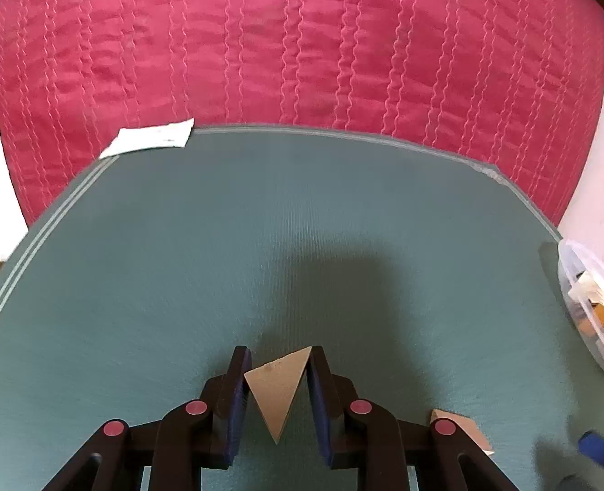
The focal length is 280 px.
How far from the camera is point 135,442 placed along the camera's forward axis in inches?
2.13

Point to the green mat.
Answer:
(189, 257)

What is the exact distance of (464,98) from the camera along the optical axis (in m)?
0.467

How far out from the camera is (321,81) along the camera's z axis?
0.447 m

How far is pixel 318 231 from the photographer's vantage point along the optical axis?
0.236m

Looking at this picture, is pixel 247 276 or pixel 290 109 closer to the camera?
pixel 247 276

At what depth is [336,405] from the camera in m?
0.073

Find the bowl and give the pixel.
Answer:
(571, 257)

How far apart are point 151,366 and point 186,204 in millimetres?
164

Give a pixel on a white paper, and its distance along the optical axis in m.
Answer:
(150,138), 0.378 m

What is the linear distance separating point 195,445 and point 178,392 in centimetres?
7.6

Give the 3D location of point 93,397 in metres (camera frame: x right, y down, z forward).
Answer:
(-0.114, 0.080, 0.105)

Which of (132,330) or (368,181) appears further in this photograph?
(368,181)

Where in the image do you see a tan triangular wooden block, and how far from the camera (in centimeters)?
(277, 392), 9.2 centimeters

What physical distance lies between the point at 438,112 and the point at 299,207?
444 millimetres

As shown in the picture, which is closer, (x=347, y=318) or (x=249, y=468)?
(x=249, y=468)

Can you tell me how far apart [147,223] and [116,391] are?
0.504ft

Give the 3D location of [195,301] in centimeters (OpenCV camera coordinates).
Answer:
(-6.8, 3.5, 16.7)

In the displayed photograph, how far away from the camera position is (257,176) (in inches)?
11.91

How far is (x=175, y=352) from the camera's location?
137 millimetres

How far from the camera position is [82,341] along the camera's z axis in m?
0.129

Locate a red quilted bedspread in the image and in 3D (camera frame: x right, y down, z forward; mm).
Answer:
[279, 42], at (-30, -358, 397)
